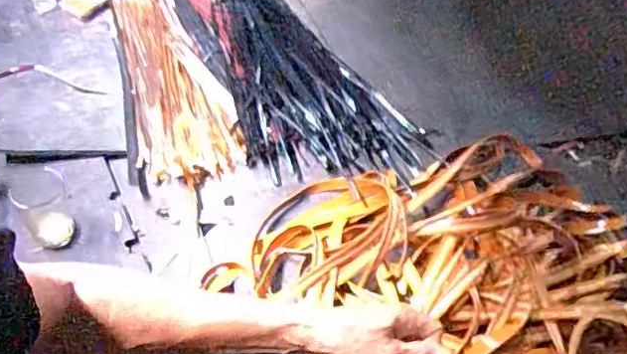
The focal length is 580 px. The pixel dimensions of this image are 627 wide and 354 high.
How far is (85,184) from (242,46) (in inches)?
16.17

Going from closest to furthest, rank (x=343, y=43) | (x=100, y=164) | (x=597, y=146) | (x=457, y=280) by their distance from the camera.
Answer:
(x=457, y=280), (x=100, y=164), (x=597, y=146), (x=343, y=43)

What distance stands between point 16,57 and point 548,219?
3.096 ft

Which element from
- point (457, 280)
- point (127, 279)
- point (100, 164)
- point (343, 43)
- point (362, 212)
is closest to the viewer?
point (127, 279)

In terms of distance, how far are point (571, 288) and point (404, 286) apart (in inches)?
7.81

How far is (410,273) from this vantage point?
0.72 metres

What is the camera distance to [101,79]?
102.4 cm

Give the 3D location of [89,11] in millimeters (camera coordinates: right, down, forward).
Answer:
(-459, -340, 1163)

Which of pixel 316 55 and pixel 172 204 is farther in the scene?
pixel 316 55

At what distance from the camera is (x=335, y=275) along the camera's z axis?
72.2cm

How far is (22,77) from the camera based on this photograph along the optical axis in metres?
0.99

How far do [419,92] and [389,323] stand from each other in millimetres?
620

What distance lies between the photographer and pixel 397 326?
52.4 centimetres

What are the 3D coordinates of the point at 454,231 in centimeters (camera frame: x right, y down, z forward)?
(17.8, 6.9, 75.6)

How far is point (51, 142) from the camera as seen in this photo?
87.6 centimetres

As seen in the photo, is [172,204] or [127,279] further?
[172,204]

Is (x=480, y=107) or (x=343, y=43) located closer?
(x=480, y=107)

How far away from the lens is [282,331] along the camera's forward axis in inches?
19.59

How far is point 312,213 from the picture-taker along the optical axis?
0.80 m

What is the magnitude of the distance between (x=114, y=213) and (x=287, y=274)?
0.869ft

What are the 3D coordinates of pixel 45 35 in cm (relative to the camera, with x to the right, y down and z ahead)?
(-52.2, -27.6, 109.3)

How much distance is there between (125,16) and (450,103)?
672mm

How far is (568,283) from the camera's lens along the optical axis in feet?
2.38
